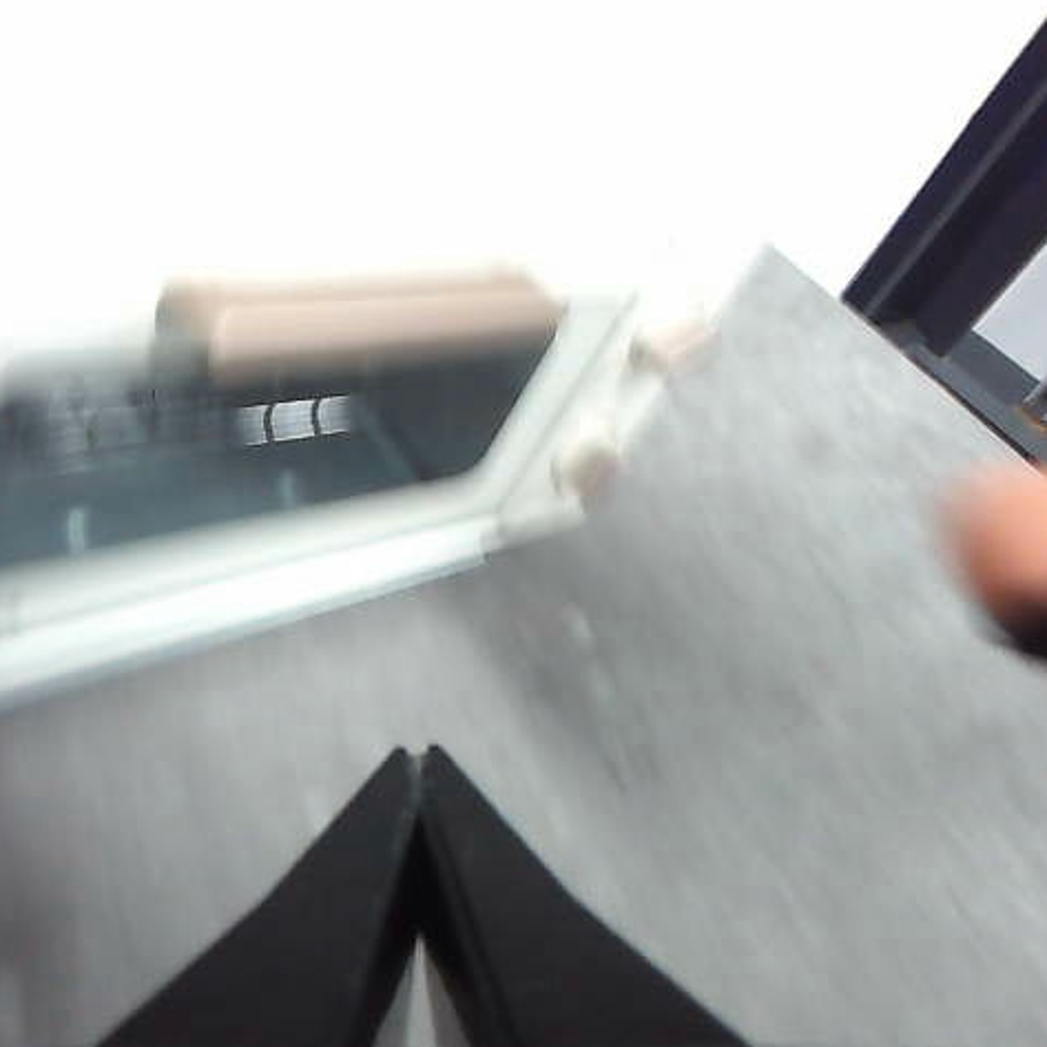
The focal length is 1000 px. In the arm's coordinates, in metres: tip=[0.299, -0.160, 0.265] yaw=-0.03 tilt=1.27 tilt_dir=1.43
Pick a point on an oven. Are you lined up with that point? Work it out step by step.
Oven: at (180, 477)
Going straight down, the gripper lands: below the picture
Offset right in the picture ≈ -0.050 m
Offset up in the picture ≈ 0.304 m
Picture right, in the arm's axes = (cos(yaw), sin(yaw)) = (cos(-0.03), sin(-0.03)) = (1.000, -0.030)
Picture up, in the arm's axes = (-sin(yaw), cos(yaw)) = (0.030, 1.000)
Move = offset right * picture right + offset up * picture up = -0.050 * (1.000, -0.030) + 0.304 * (0.030, 1.000) = (-0.041, 0.305) m
Target = tip + move = (0.299, -0.160) + (-0.041, 0.305) = (0.258, 0.145) m
Length of the move = sqrt((-0.041)^2 + 0.305^2) = 0.308 m
Lined up (within 0.02 m)? 0.308 >= 0.02, so no
